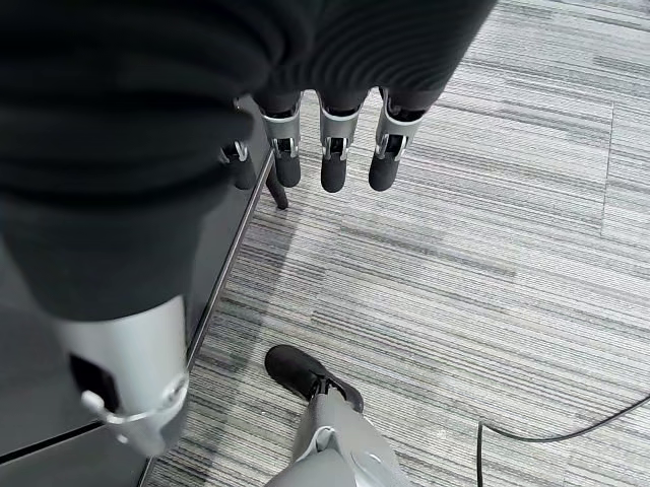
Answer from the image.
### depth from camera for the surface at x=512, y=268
Approx. 59.1cm.

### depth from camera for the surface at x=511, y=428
Approx. 52.3cm.

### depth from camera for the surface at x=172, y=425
Approx. 9.0cm.

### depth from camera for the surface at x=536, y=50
Approx. 71.9cm.

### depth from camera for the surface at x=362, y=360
Approx. 57.2cm.

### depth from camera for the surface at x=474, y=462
Approx. 51.5cm.

